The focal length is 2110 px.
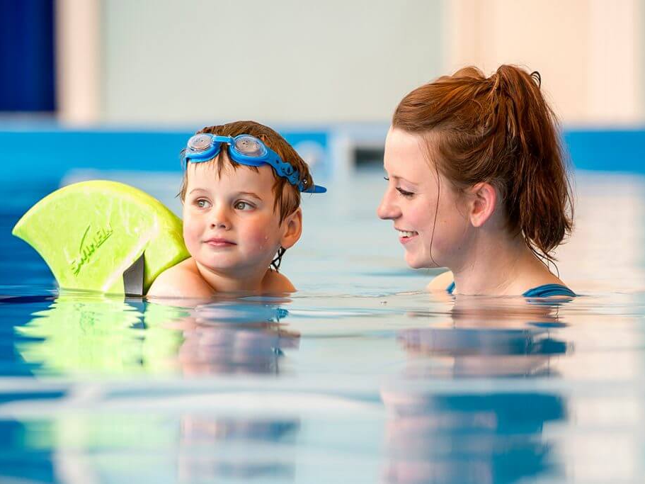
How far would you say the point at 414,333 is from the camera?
14.2ft

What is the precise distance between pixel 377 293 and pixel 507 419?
3.04m

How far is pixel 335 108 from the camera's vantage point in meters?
26.4

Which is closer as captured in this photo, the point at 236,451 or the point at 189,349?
the point at 236,451

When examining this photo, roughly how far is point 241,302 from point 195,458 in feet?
8.63

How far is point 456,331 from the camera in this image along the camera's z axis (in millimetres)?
4347

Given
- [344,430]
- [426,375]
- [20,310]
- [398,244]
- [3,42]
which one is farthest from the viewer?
[3,42]

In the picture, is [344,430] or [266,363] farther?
[266,363]

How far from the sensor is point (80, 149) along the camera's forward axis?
72.3 ft

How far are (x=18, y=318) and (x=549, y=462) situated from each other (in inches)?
91.5

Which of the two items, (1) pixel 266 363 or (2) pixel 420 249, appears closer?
(1) pixel 266 363

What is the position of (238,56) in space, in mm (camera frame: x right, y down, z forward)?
(-1041, -2311, 26263)

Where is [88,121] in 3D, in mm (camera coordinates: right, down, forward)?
(-2894, -1491, 26108)

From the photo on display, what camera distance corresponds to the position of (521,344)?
13.5ft

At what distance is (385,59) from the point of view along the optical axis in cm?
2612

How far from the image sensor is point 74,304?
516 centimetres

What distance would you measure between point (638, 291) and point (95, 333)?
7.45 feet

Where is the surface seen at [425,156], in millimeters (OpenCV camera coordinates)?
(253, -210, 5158)

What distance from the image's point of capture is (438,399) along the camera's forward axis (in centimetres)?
315

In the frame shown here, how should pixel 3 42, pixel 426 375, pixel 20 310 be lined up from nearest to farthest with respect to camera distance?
pixel 426 375 < pixel 20 310 < pixel 3 42

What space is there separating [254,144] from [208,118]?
67.3 ft

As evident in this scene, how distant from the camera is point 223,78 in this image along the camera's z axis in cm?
2634

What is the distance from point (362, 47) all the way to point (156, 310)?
21371 mm
